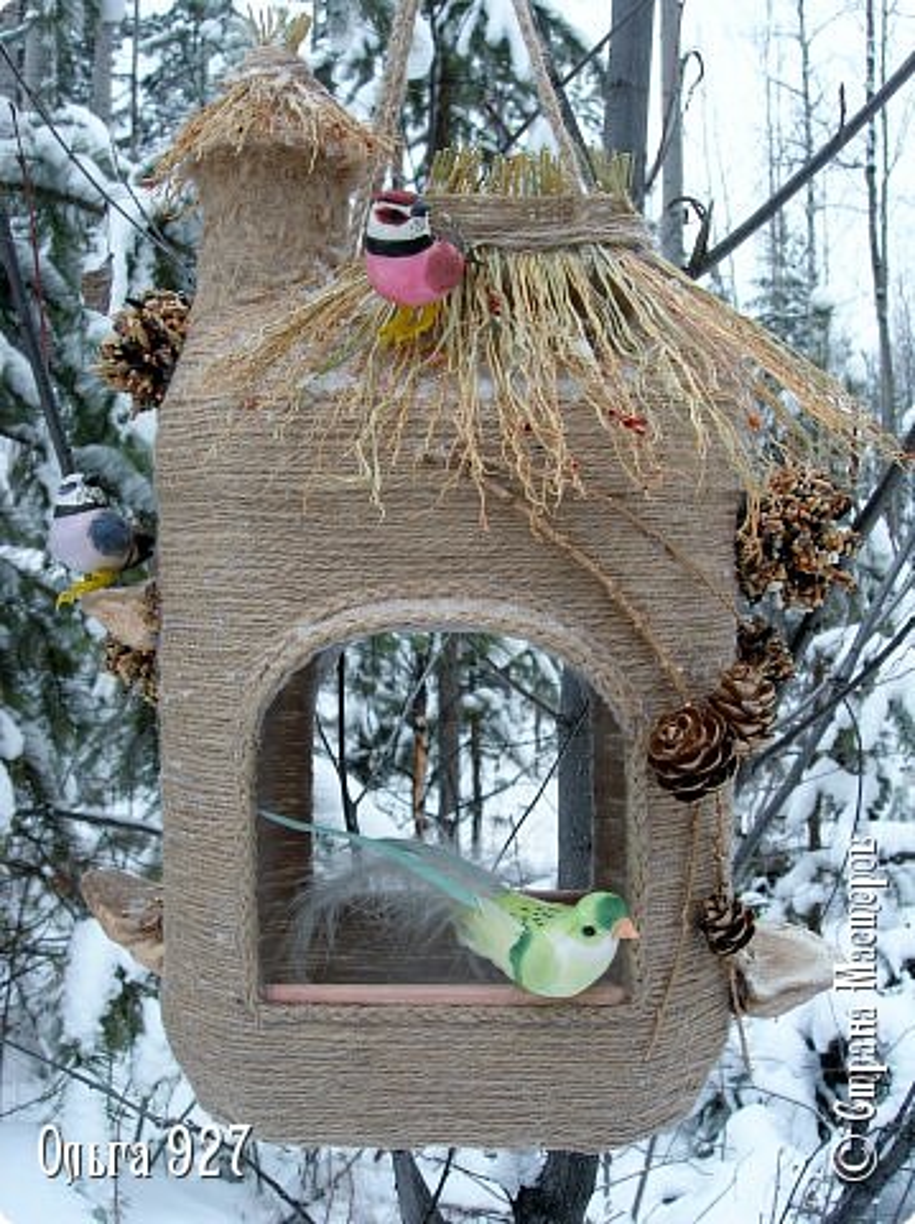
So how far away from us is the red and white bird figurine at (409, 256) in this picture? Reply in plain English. Maybe 56.7 cm.
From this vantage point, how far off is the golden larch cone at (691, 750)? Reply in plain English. About 58.4 cm from the camera.
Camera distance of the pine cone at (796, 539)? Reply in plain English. Maybe 63.2 cm.
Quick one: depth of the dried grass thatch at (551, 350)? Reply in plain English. The dried grass thatch at (551, 350) sits about 58.9 cm away.
